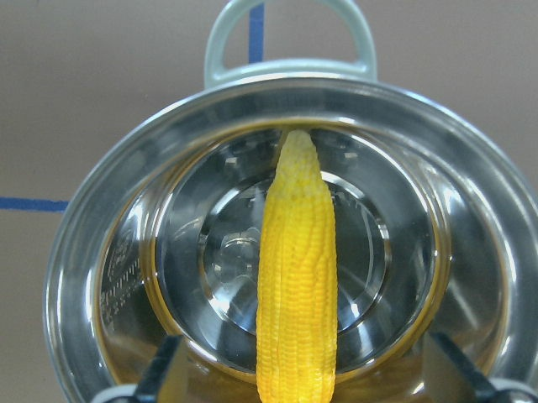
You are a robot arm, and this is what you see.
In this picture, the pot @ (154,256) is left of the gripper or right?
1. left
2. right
1
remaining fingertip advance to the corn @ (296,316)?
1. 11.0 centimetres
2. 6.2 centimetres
2
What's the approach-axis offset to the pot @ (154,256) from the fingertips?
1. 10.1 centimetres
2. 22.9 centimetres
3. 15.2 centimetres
1
